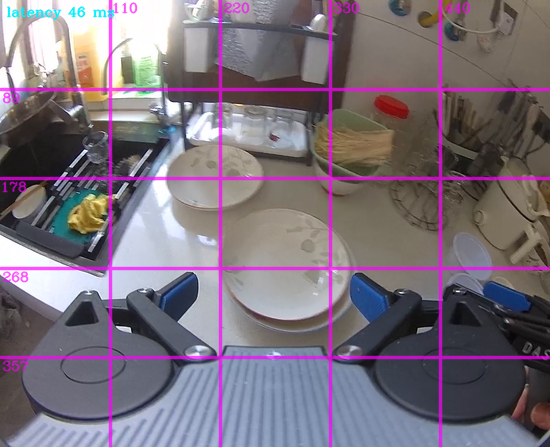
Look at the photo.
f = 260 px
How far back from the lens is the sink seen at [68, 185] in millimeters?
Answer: 502
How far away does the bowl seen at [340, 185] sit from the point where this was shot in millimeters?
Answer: 461
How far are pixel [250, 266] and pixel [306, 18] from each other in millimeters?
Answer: 442
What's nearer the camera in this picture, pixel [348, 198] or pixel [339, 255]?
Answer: pixel [339, 255]
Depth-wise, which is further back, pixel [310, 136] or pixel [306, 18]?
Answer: pixel [310, 136]
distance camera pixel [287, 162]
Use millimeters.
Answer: 571
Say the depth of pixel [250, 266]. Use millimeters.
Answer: 378
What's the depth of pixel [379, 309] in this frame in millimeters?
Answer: 101
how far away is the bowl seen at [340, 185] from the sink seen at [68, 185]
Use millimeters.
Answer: 646
